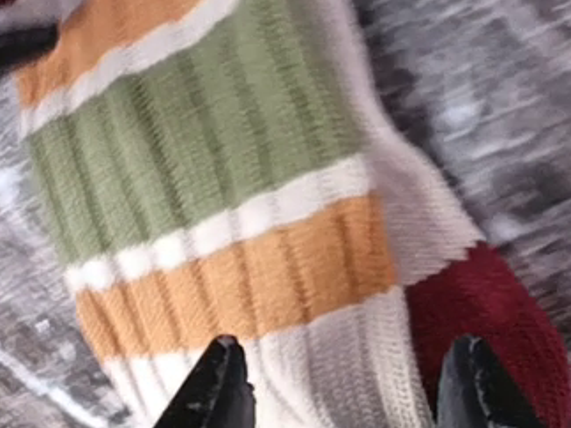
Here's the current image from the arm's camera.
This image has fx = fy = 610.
the striped sock at pixel (x=230, y=183) distance (gripper tips) - 0.04 meters
